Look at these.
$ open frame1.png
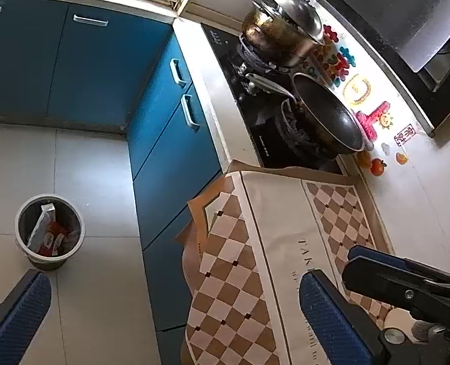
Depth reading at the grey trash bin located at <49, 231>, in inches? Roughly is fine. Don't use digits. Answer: Thirty-five inches
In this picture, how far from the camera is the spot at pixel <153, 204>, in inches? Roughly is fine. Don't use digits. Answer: Forty-one inches
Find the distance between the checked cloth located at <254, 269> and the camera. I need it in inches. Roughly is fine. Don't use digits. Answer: Twenty-three inches
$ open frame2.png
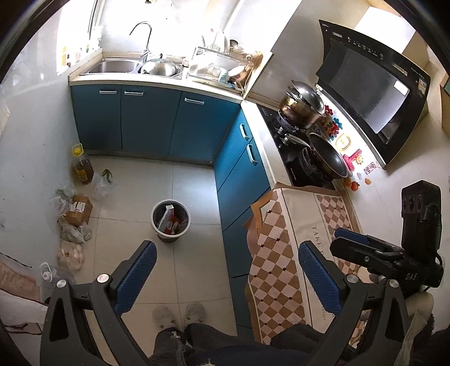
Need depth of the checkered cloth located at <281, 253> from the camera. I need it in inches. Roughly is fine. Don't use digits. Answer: Twenty-two inches
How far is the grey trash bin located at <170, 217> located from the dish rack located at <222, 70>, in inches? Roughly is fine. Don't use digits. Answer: Thirty-eight inches
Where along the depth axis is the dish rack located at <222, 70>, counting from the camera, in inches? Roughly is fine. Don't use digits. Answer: Thirty-five inches
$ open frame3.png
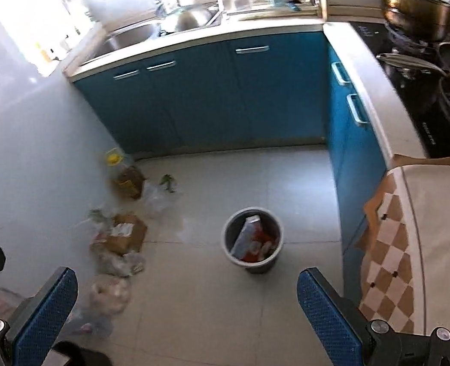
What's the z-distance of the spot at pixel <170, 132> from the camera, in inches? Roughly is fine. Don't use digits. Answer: Fifty-six inches
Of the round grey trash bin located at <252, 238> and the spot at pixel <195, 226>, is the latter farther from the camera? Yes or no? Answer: Yes
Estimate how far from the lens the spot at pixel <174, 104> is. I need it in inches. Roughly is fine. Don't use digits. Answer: Forty-nine inches
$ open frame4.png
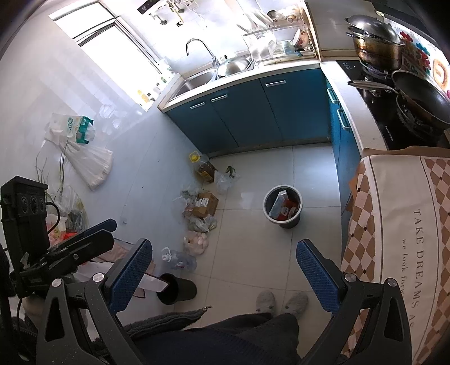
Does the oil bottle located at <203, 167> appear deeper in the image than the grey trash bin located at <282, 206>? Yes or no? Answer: Yes
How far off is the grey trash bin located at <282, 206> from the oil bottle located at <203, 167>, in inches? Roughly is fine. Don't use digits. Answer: Thirty-one inches
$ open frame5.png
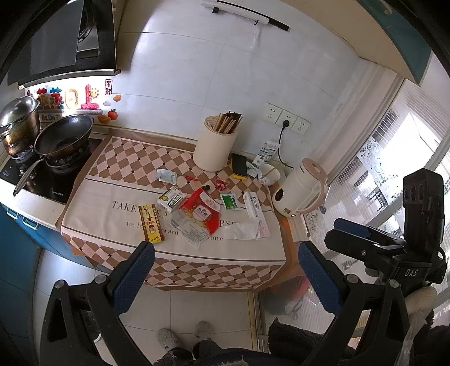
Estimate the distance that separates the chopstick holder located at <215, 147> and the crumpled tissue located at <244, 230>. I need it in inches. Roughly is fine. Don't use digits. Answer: Thirteen inches
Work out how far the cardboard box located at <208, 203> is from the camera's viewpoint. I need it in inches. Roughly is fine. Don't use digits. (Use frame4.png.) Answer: Fifty-four inches
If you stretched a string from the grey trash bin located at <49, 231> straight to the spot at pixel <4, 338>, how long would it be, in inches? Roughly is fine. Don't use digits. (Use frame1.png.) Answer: Thirty-nine inches
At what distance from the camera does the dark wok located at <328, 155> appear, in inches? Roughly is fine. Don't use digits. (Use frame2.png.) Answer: Thirty-three inches
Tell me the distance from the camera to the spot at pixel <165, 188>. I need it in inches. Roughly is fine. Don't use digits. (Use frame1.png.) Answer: Thirty-nine inches
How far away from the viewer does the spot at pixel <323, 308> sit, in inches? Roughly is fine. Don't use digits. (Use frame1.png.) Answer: Three inches
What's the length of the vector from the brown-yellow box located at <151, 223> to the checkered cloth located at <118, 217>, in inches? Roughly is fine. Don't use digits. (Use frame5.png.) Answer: Five inches
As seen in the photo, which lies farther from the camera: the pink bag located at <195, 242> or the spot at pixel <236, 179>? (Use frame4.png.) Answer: The spot at pixel <236, 179>
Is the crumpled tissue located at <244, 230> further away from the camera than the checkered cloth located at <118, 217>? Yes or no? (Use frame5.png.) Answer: Yes
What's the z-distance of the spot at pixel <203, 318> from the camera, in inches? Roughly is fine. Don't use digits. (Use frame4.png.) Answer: Forty-one inches
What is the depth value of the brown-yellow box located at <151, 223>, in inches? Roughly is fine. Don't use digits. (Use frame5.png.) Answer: Nineteen inches
